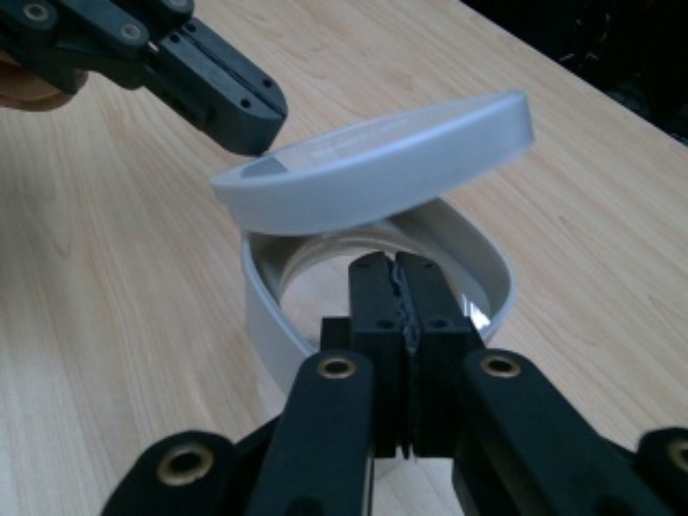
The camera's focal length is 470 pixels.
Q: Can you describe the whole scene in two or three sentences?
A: A round, pale container sits on a light wood-grain table with its lid tilted up over the opening. One black gripper reaches in from the bottom of the view, and another black gripper touches the lid's edge from the upper left. Part of a hand shows at the left edge, and the top right corner is dark.
Q: Could you estimate how far the container located at (482,263) is from the camera? Round it. Tell me briefly.
A: Estimated at 17 cm.
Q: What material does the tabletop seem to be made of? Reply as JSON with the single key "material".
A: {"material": "wood"}
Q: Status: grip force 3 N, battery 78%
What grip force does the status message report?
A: 3 N
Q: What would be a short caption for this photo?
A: Robot grippers at an open round container
Q: Measure the straight-line distance from the container located at (482,263) to the lid located at (381,162). Round it. Tell me briefly.
A: Straight line: 9 cm.
Q: Looking at this photo, what's the depth of the spot at (637,173)? Round it. Tell me briefly.
A: I'd say 37 cm.
Q: Camera-to-lid located at (381,162) range? Round it. Tell me briefly.
A: The camera is 10 cm from the lid located at (381,162).
